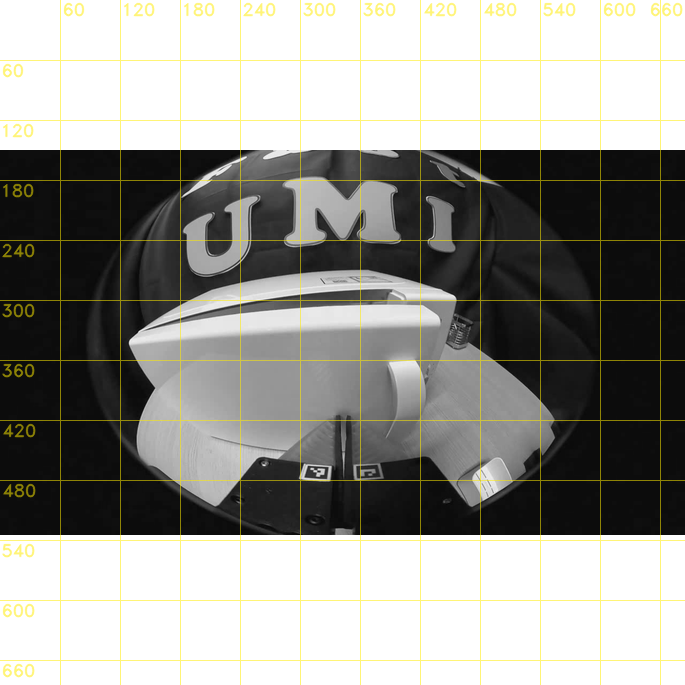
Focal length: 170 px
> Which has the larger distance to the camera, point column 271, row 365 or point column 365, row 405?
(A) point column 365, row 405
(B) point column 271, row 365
(A) point column 365, row 405
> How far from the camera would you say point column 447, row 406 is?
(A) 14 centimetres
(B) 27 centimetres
(B) 27 centimetres
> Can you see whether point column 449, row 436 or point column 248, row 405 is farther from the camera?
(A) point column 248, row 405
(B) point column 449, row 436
(B) point column 449, row 436
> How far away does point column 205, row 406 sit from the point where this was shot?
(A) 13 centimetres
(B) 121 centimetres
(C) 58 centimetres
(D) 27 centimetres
(A) 13 centimetres
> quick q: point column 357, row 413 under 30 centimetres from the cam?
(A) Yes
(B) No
(A) Yes
